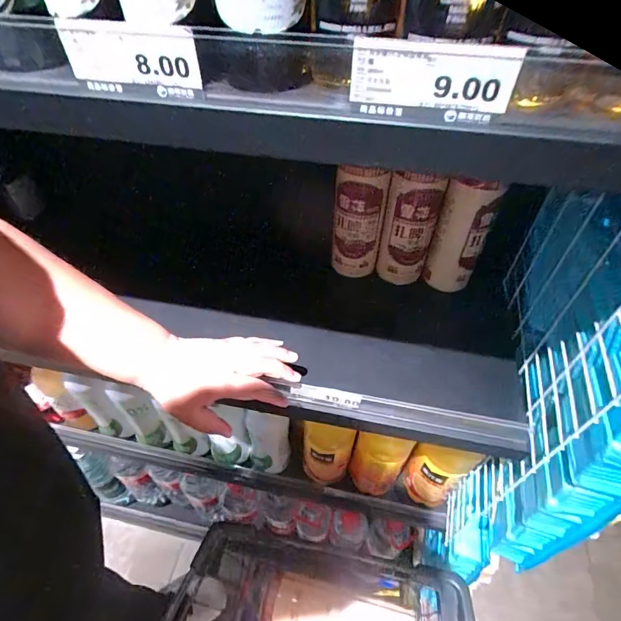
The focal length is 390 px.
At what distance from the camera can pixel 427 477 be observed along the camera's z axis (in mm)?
686

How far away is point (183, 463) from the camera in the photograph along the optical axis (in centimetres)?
83.7

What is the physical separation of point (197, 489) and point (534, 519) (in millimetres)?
749

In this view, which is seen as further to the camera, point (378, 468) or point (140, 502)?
point (140, 502)

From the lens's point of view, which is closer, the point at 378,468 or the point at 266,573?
the point at 266,573

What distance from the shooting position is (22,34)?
0.26 meters

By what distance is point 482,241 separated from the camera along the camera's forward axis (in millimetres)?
582

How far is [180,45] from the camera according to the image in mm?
236

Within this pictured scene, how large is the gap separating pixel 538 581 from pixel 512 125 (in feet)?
4.40

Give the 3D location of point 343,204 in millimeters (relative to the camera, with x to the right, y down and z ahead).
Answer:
(50, -159, 589)

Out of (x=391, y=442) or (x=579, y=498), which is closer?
(x=579, y=498)

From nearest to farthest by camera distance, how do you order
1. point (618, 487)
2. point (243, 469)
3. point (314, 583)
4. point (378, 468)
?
point (618, 487) → point (314, 583) → point (378, 468) → point (243, 469)

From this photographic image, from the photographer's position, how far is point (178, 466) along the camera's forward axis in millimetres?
841

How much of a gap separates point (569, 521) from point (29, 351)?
63.3 centimetres

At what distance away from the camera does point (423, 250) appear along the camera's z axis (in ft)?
2.04

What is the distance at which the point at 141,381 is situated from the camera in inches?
16.73

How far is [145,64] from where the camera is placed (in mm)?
249

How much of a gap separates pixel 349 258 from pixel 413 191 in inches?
6.44

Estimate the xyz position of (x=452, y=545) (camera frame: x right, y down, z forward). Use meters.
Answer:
(0.254, 0.421, 0.701)

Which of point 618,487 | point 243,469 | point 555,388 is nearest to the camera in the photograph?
point 618,487

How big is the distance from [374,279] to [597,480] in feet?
1.37

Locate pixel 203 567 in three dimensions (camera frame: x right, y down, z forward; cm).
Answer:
(-14.0, 33.7, 51.4)

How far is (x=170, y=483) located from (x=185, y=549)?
0.41 meters
